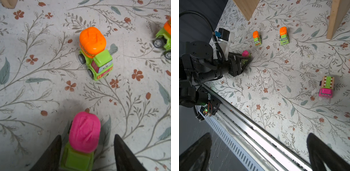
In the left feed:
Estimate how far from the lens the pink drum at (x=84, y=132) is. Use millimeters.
79mm.

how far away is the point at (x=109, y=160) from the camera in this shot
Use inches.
4.0in.

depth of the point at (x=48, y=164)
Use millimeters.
66mm.

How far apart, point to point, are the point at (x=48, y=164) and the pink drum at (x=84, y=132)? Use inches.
1.2in.

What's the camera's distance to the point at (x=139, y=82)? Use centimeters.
13.0cm.

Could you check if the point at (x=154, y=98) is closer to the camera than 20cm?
Yes.

